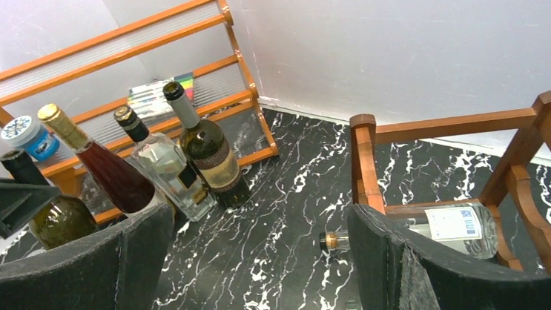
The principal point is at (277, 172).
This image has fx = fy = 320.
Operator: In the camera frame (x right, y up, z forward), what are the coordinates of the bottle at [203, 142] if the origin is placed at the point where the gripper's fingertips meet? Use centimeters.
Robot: (-10.9, 6.5, 36.1)
